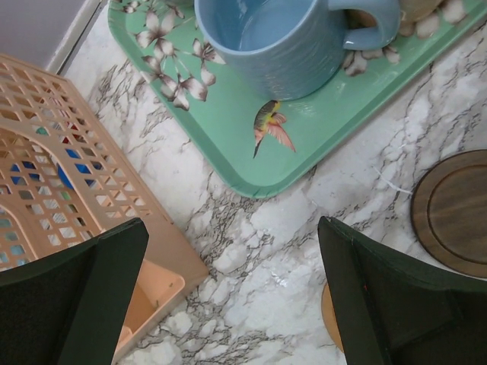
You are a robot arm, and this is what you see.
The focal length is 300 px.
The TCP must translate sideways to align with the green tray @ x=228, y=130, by 0.9 centimetres left.
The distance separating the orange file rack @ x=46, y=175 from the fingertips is 30.9 centimetres.
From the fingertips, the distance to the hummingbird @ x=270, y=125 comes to 14.8 centimetres.
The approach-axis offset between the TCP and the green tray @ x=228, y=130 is 14.7 centimetres.
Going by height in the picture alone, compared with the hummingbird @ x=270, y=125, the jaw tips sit lower.
